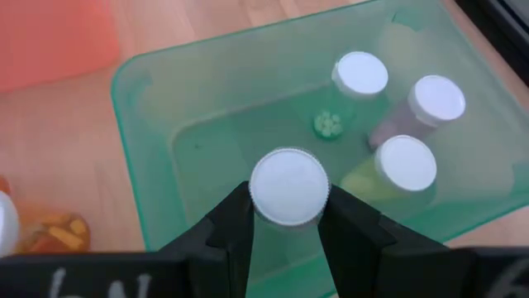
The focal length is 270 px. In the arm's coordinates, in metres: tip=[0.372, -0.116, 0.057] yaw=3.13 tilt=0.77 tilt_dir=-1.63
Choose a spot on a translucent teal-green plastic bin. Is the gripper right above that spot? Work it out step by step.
Translucent teal-green plastic bin: pixel (157, 108)
Going straight down, the gripper lands at: (289, 195)
Gap right in the picture ≈ -0.084 m
Gap up in the picture ≈ 0.076 m
Picture right, in the arm's axes = (cos(yaw), sin(yaw)) = (cos(3.13), sin(3.13)) = (-1.000, 0.012)
Picture up, in the arm's axes = (-sin(yaw), cos(yaw)) = (-0.012, -1.000)
Move = gap right · picture right + gap up · picture up = -0.084 · (-1.000, 0.012) + 0.076 · (-0.012, -1.000) = (0.083, -0.077) m
New position = tip + move = (0.372, -0.116) + (0.083, -0.077) = (0.455, -0.193) m
Length of the move = √(0.083² + (-0.077)²) = 0.113 m
Lined up (within 0.02 m)? 0.113 ≥ 0.02, so no
